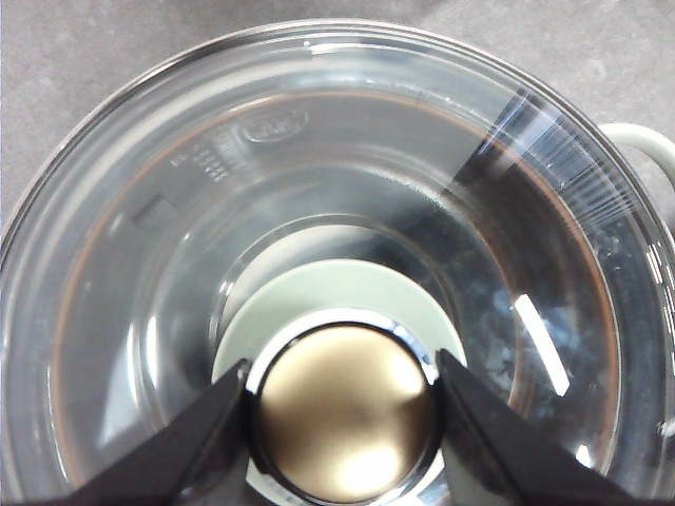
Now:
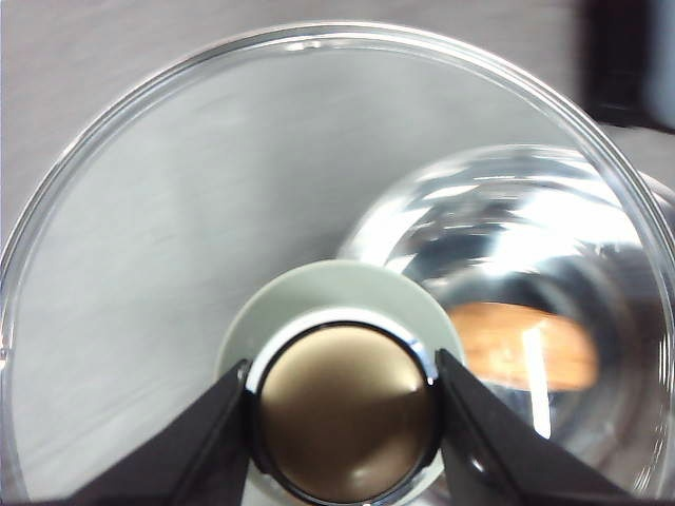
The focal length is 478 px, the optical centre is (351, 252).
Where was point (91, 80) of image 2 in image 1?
out of view
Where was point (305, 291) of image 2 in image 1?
moved
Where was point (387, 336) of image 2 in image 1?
moved
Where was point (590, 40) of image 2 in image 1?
out of view
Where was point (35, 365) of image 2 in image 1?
out of view
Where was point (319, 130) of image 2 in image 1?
[37, 96]
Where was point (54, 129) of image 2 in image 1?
out of view
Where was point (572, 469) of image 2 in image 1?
on the gripper
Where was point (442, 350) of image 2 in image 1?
on the gripper
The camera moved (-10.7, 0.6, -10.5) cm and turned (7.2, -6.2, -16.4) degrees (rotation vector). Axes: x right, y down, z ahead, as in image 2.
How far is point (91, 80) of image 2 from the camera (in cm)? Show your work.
Match in image 1: out of view, so can't triangulate
Depth ≈ 47.1 cm
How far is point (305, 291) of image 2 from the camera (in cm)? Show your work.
Match in image 1: it moved, so can't triangulate
Depth ≈ 12.2 cm
